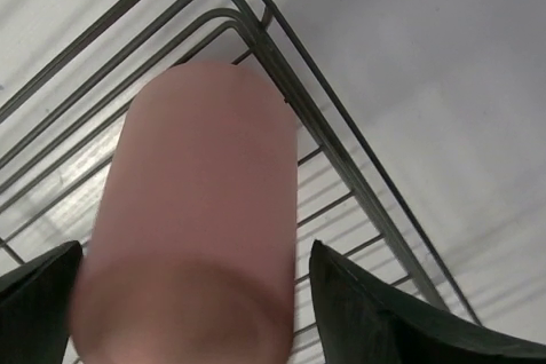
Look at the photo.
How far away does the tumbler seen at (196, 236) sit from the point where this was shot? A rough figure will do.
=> 0.11 meters.
